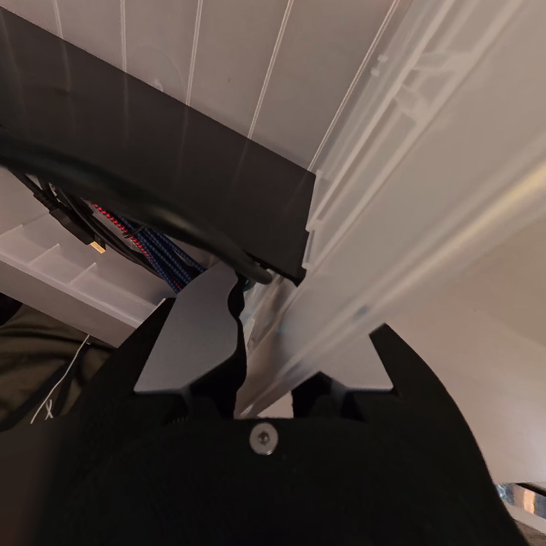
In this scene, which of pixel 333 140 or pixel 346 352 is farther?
pixel 333 140

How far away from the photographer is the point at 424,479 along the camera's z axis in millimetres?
46

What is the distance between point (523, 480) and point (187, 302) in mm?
397

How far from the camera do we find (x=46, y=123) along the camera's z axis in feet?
0.25

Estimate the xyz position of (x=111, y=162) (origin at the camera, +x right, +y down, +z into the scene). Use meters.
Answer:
(-0.051, -0.035, 0.075)

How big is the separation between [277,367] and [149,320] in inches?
1.86

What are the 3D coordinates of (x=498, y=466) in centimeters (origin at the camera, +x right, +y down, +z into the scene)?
(23.3, 19.9, 25.8)

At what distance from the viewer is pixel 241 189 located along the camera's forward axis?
0.303 feet

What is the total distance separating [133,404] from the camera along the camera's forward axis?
0.06 m

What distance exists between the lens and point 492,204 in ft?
0.10

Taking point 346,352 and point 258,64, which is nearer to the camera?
point 346,352

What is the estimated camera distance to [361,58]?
0.09 metres

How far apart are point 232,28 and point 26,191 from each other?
195 millimetres

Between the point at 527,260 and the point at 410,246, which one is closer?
the point at 410,246

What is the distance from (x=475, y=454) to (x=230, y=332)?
0.216 ft

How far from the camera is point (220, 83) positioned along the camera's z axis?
11.1 centimetres

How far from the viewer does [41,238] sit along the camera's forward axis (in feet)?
0.61

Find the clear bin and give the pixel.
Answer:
(369, 262)
